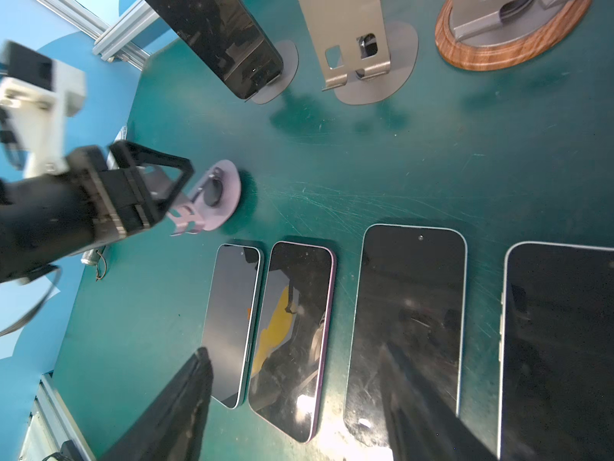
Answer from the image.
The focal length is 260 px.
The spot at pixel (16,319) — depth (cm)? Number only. 49.2
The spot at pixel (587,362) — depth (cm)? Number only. 14.7
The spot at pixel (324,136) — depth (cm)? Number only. 26.8
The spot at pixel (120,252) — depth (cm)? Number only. 46.2
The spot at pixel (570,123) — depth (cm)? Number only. 17.0
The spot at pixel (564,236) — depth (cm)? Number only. 16.4
